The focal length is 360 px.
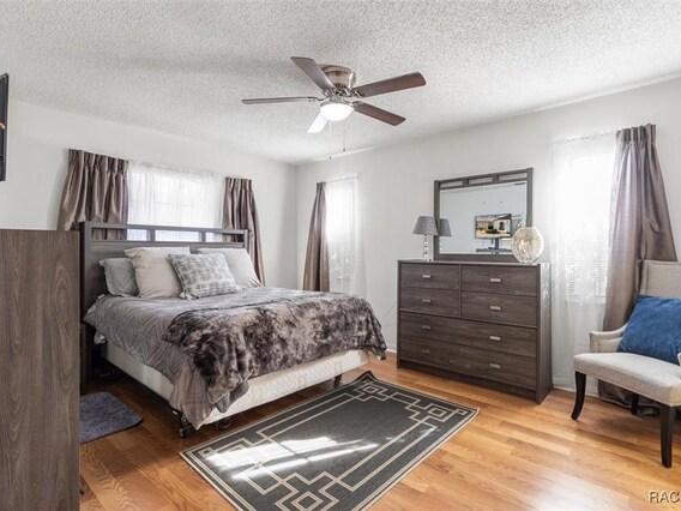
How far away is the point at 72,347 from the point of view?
4.07 ft

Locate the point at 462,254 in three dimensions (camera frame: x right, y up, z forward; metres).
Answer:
(1.28, 0.01, 3.76)

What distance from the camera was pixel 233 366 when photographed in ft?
7.33

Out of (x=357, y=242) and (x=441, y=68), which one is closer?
(x=441, y=68)

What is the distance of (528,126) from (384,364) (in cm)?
277

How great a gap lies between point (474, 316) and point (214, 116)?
3.12 meters

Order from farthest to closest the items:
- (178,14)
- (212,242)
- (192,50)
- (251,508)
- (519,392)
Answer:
(212,242) > (519,392) > (192,50) > (178,14) > (251,508)

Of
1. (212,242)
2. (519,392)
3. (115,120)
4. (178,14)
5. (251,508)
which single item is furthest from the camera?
(212,242)

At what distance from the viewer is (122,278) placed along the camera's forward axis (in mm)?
3429

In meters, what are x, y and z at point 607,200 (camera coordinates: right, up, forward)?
(2.21, 0.45, 2.92)

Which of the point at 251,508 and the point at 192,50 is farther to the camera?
the point at 192,50

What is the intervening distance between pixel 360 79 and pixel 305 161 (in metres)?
2.69

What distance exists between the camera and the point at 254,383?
98.0 inches

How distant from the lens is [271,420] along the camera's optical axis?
2.59m

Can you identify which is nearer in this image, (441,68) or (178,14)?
(178,14)

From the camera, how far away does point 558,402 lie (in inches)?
113

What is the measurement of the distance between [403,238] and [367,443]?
2556mm

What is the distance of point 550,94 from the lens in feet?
9.68

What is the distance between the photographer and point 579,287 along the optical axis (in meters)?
3.07

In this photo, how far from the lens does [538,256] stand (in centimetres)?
319

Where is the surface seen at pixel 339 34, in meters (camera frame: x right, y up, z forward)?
(0.00, 1.33, 2.18)

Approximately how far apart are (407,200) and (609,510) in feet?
10.7

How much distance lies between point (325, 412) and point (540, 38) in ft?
9.45
